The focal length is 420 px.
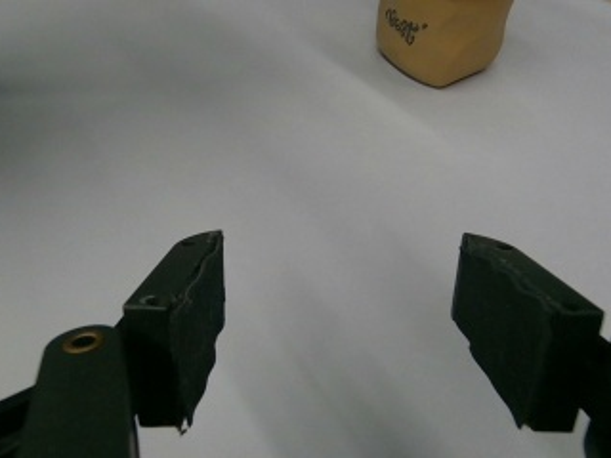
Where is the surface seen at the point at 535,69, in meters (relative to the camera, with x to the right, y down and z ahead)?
(0.156, -0.108, 0.282)

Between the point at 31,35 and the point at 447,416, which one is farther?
the point at 31,35

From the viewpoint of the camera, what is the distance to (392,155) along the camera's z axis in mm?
240

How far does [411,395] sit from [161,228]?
0.145 metres

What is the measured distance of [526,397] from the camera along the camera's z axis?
0.245ft

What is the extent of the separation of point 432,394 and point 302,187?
0.121 metres

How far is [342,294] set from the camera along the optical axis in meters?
0.189

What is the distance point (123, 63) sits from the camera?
1.032ft

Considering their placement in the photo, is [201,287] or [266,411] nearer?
[201,287]

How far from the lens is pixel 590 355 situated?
6.9 cm

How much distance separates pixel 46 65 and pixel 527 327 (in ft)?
1.223

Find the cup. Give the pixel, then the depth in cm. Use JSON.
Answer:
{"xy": [442, 33], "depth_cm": 24.6}

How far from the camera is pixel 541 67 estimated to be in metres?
0.283

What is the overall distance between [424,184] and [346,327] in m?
0.093

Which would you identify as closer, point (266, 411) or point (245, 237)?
point (266, 411)

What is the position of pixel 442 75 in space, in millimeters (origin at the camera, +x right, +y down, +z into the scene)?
(87, -98, 264)

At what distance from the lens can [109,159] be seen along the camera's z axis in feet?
0.822

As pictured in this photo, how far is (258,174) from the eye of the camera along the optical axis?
23.6 centimetres
